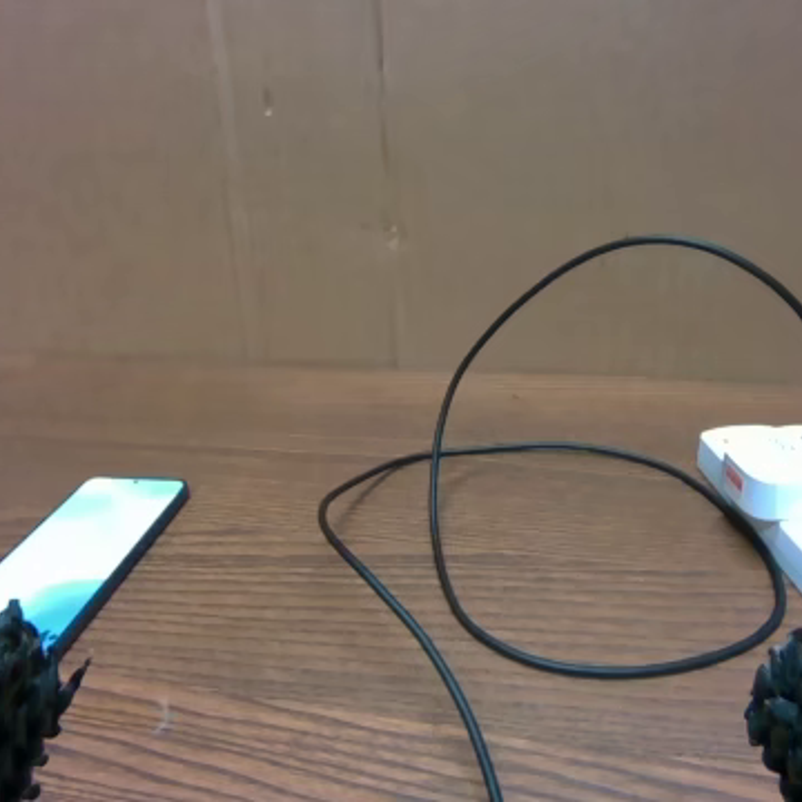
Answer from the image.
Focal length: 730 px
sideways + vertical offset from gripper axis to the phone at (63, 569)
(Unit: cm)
Left 20.3cm / down 18.1cm.
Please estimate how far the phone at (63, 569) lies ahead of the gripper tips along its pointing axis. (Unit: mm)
250mm.
